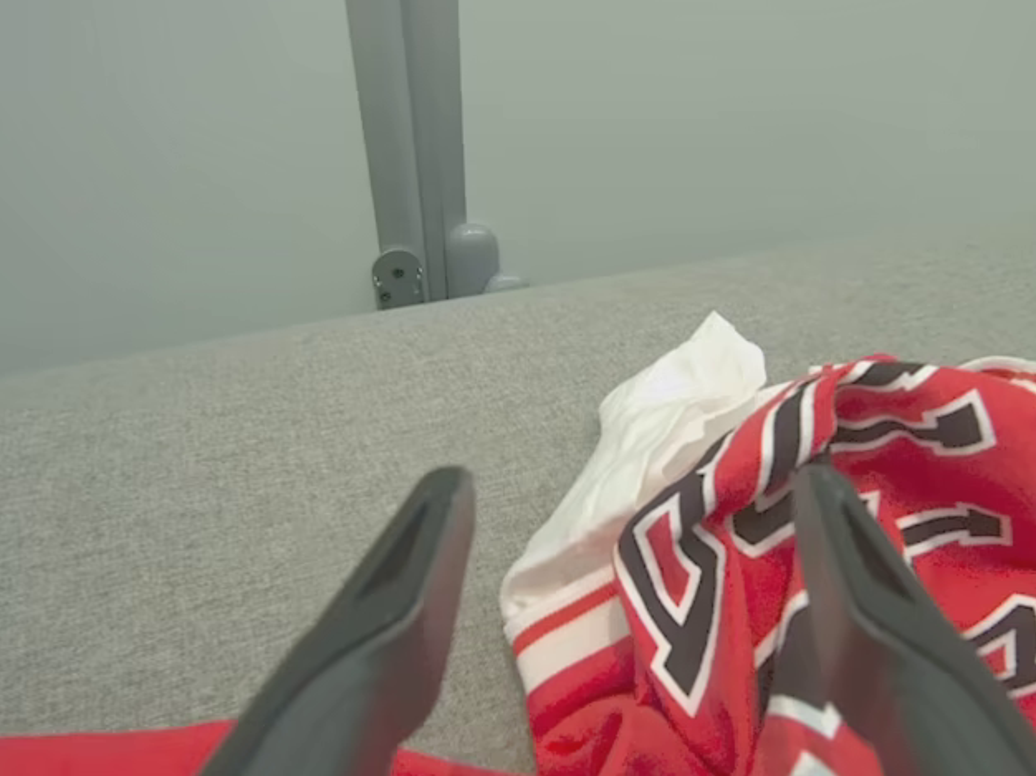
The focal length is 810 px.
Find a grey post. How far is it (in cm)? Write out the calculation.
Position in the image: (411, 80)
Endpoints: (358, 94), (460, 83)
Apparent size = sqrt((460 - 358)^2 + (94 - 83)^2) = 103 px
Physical size: about 6.9 cm
Distance = focal length * physical size / apparent size = 810 * 6.9 / 103 = 54.3 cm
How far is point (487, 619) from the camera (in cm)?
19.6
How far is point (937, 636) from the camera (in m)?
0.078
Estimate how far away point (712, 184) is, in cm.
68.1
